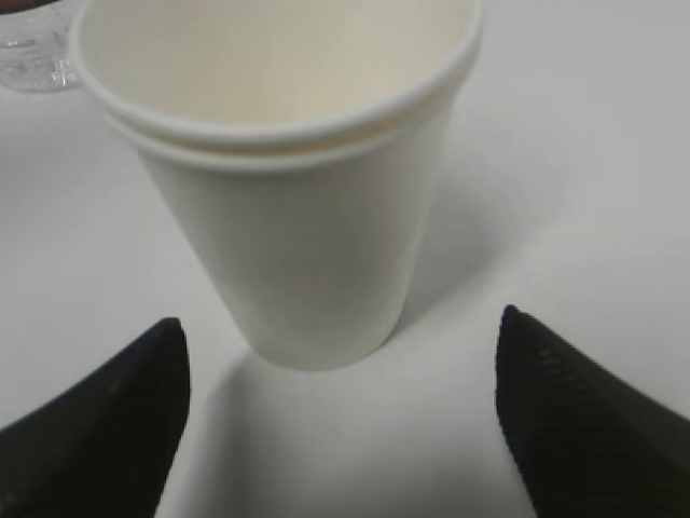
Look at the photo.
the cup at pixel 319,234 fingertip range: 3.8 centimeters
